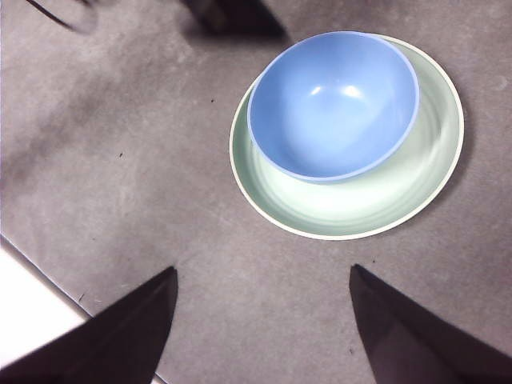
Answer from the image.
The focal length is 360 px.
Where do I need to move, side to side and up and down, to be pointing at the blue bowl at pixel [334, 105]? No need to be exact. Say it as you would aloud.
Right: seven centimetres and up: two centimetres.
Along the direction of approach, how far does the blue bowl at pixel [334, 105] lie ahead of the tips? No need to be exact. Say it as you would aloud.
Twenty-five centimetres.
